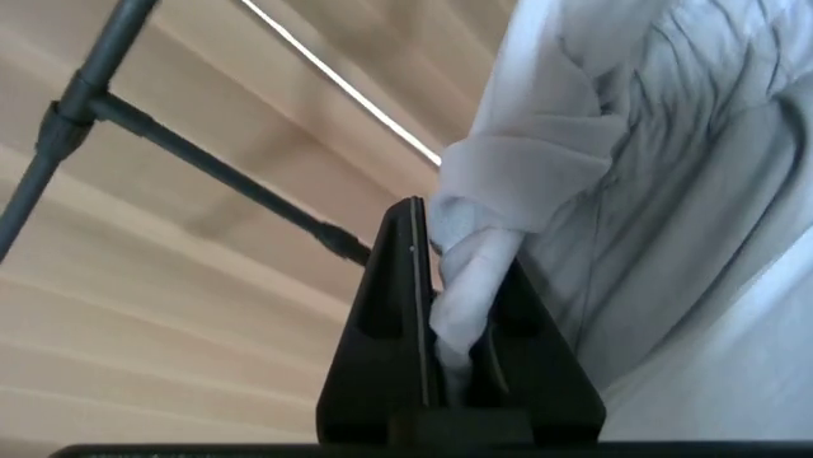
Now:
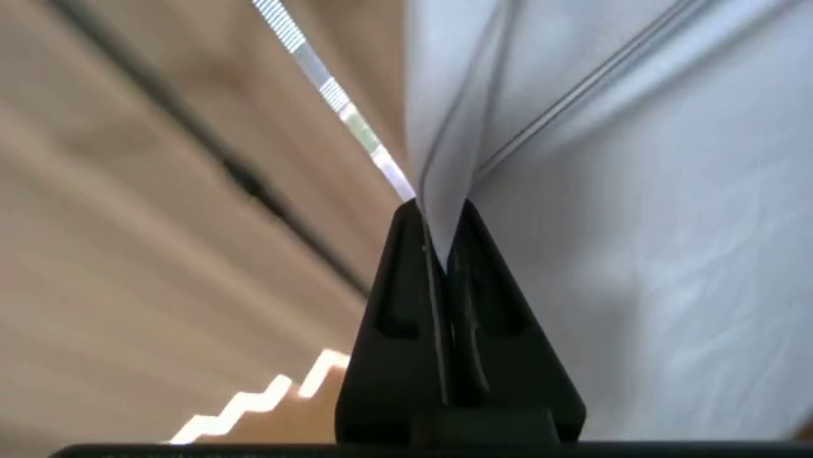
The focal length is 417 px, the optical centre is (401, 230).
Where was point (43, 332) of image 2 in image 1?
[200, 385]
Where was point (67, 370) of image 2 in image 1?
[223, 413]
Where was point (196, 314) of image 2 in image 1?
[314, 352]
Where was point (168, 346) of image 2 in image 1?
[296, 382]
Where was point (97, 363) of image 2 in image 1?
[243, 404]
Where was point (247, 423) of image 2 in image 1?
hidden
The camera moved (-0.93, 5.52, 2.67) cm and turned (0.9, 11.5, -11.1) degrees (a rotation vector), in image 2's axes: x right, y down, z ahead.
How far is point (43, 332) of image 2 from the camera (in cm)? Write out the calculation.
In image 1: (200, 385)
Lens distortion: small
Corrected for the turn = (200, 385) rotated by (-0.9, -11.5, 11.1) degrees = (50, 358)
Disparity in y = 358 - 332 = 26 px
Pixels from centre = 358 - 230 = 128 px
Depth = (focal length · move down - pixels from centre · move ahead) / disparity = (417 · 5.52 - 128 · 2.67) / 26 = (2301.84 - 341.76) / 26 = 1960.08 / 26 = 75.4 cm
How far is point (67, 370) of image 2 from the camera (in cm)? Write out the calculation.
In image 1: (223, 413)
Lens distortion: small
Corrected for the turn = (223, 413) rotated by (-0.9, -11.5, 11.1) degrees = (73, 393)
Disparity in y = 393 - 370 = 23 px
Pixels from centre = 393 - 230 = 163 px
Depth = (focal length · move down - pixels from centre · move ahead) / disparity = (417 · 5.52 - 163 · 2.67) / 23 = (2301.84 - 435.21) / 23 = 1866.63 / 23 = 81.2 cm
